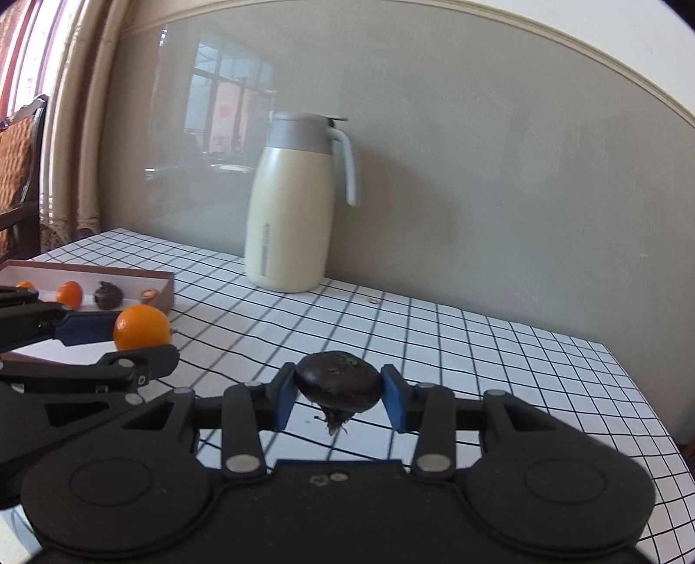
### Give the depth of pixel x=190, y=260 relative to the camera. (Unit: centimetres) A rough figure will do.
56 centimetres

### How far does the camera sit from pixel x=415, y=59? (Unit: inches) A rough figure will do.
17 inches

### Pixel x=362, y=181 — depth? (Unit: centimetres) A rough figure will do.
54 centimetres

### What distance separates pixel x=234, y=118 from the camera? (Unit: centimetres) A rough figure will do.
55 centimetres

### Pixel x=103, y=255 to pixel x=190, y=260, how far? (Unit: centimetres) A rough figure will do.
19 centimetres

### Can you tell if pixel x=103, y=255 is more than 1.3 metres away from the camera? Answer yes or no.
No

